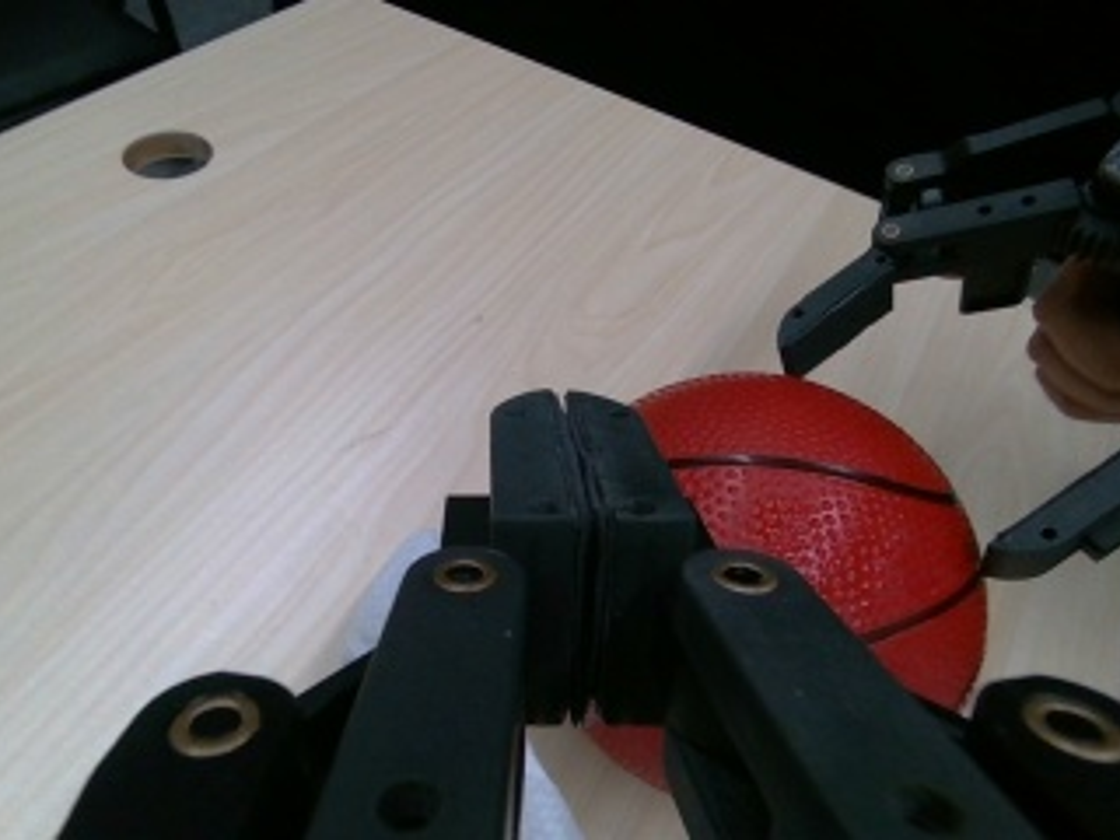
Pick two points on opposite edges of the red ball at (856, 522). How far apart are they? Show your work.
Real span: about 9.5 cm
Opposite edges: (677, 385), (985, 620)
Apparent span = sqrt((985 - 677)^2 + (620 - 385)^2) = 387 px
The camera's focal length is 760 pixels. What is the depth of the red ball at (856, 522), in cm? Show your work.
Distance = focal length * real span / apparent span = 760 * 9.5 / 387 = 18.7 cm
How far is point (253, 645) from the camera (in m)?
0.262
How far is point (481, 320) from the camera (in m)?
0.374
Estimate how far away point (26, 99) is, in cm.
85.8
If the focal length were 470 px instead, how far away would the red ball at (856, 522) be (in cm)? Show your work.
Distance = focal length * real span / apparent span = 470 * 9.5 / 387 = 11.5 cm
